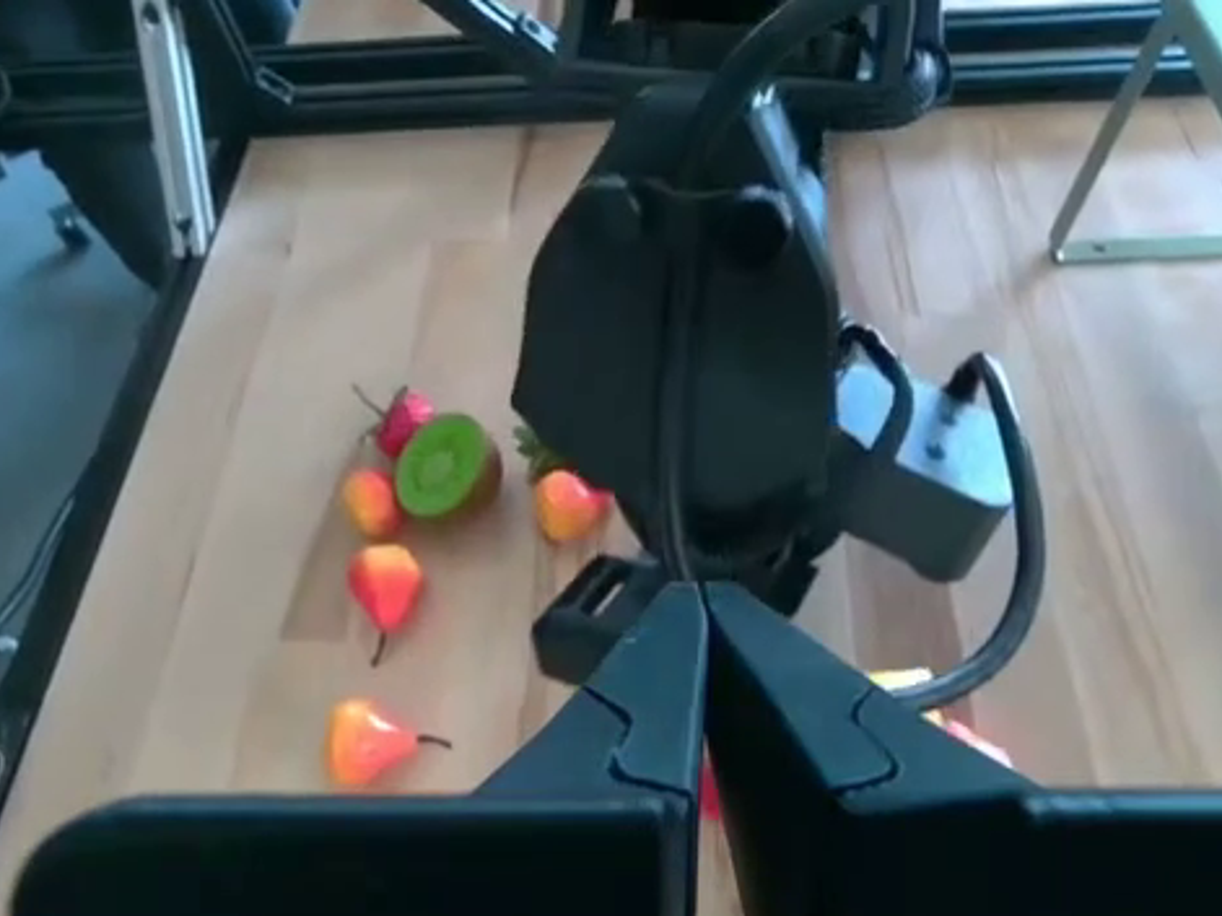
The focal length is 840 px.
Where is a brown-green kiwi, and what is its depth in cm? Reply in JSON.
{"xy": [450, 455], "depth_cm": 38.1}
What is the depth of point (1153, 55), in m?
0.364
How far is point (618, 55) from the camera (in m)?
0.186
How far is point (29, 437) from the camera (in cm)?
148.2
